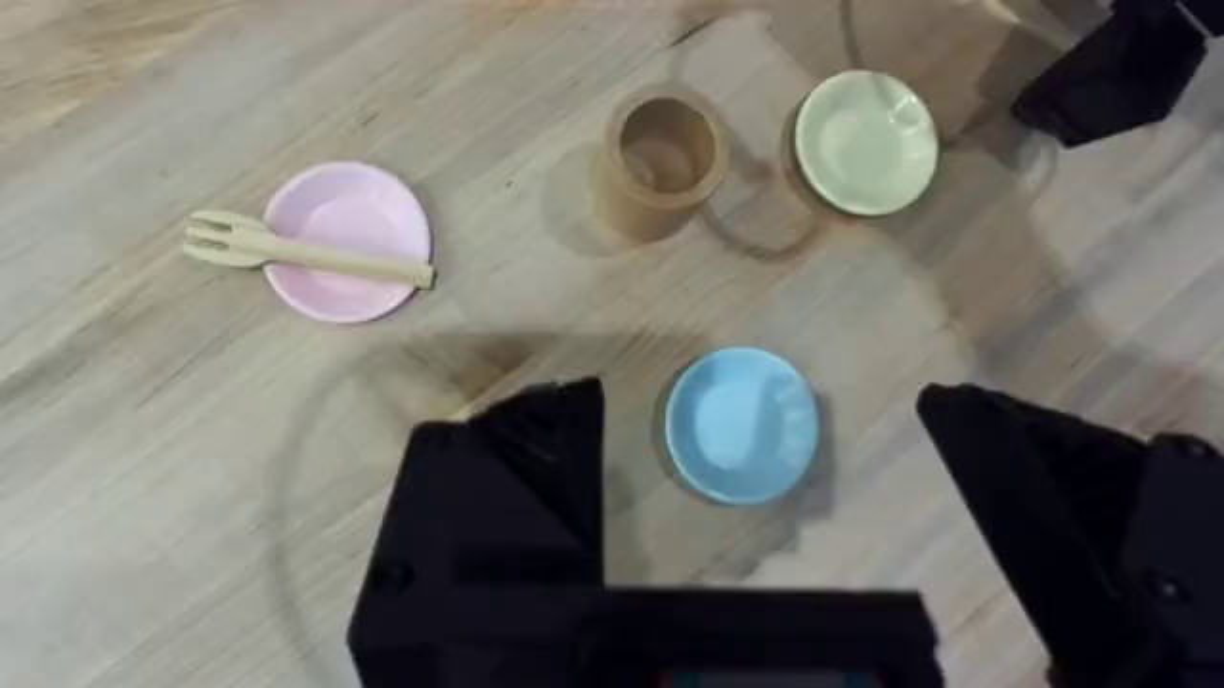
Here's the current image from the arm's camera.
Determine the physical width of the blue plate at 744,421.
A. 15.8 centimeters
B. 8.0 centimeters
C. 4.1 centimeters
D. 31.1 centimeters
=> B.
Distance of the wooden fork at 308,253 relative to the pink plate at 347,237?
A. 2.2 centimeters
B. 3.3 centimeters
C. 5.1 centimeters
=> A.
